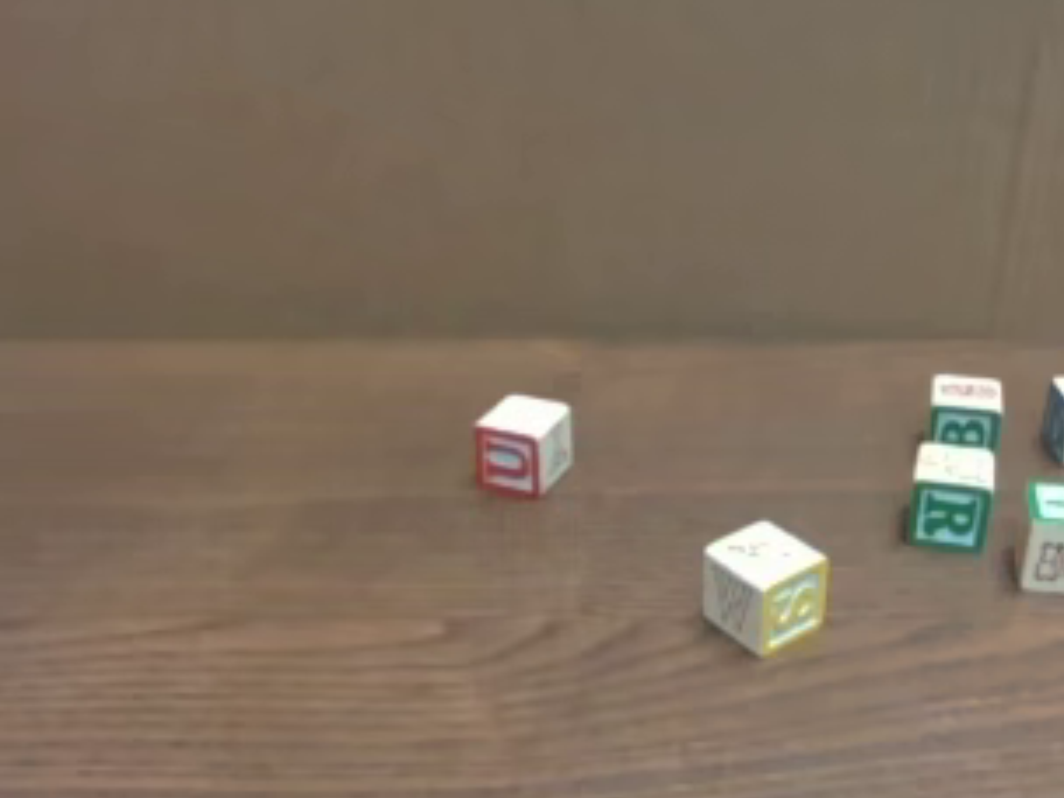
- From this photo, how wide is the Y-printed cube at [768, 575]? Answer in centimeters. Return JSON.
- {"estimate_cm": 4.8}
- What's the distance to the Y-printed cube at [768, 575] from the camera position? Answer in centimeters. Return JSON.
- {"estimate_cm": 37.8}
